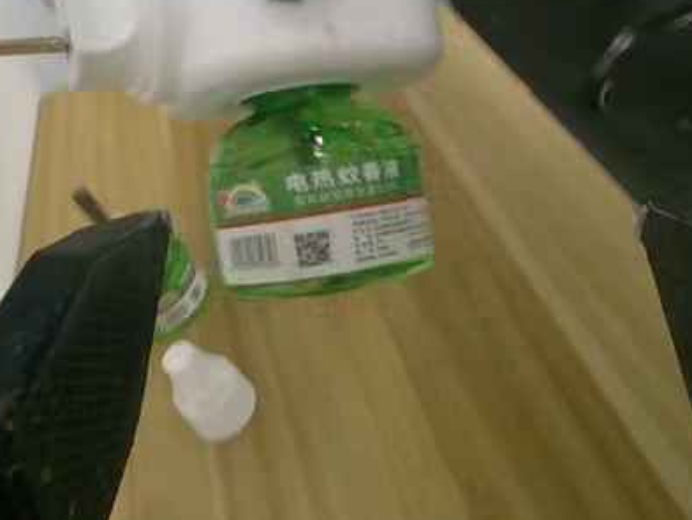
(1) Relative to the green bottle at pixel (317, 189), does the white cap at pixel (215, 397) belong to the background or the foreground of the shot? Format: JSON
Solution: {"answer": "the background"}
(2) If a ripple spread out evenly in all directions from the camera, which object would it pass first, the white cap at pixel (215, 397) or the green bottle at pixel (317, 189)? Format: JSON
Solution: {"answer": "the green bottle"}
(3) If someone looks at this photo as it is, which side, left or right, should they search for the white cap at pixel (215, 397)? Format: JSON
Solution: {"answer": "left"}
